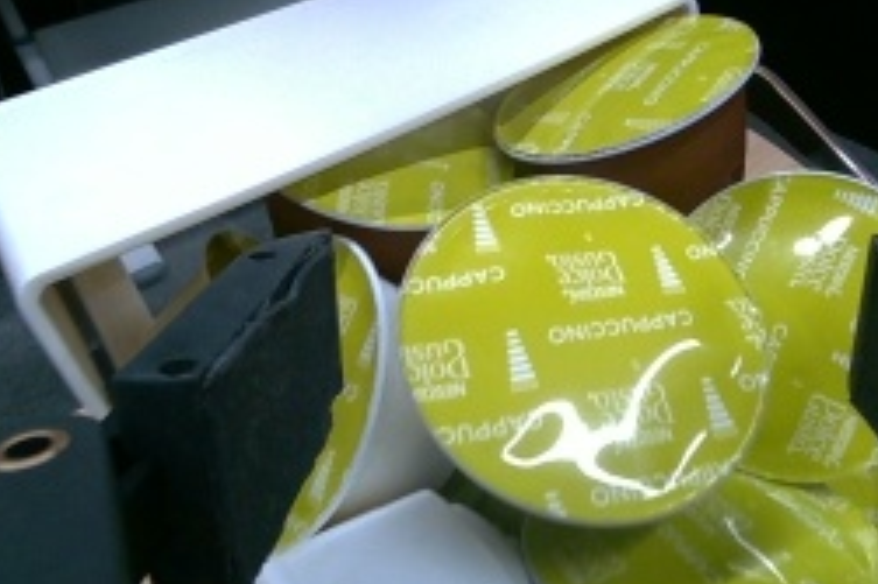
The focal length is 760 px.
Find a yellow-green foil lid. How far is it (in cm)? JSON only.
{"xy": [578, 330], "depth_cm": 10.6}
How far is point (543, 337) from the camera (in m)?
0.104
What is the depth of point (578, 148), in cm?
13.2
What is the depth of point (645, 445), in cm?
9.9
